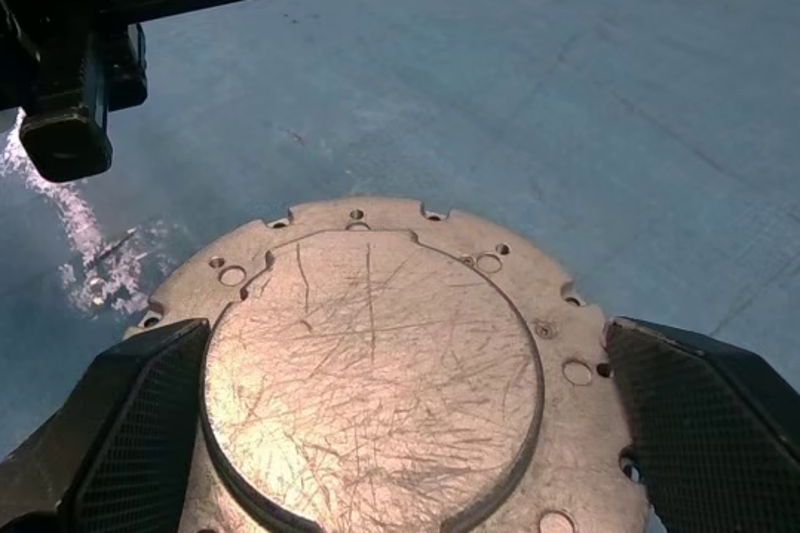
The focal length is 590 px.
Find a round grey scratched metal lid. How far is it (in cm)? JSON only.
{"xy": [413, 438], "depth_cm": 8.4}
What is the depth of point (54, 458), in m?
0.063
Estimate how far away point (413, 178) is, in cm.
19.4
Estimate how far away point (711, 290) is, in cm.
15.7
